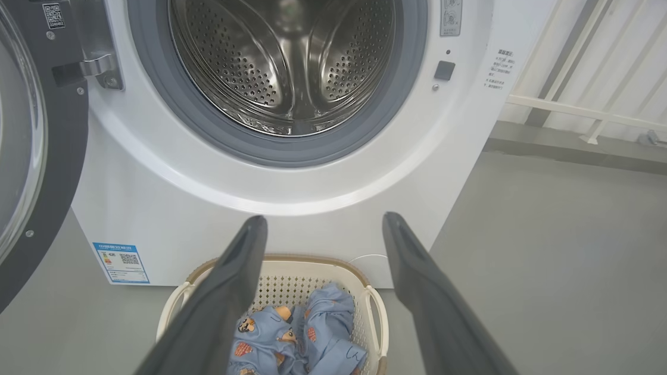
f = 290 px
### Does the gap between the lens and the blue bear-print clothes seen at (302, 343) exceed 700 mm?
no

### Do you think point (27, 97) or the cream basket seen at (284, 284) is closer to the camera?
point (27, 97)

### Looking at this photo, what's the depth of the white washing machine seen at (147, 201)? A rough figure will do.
approx. 411 mm

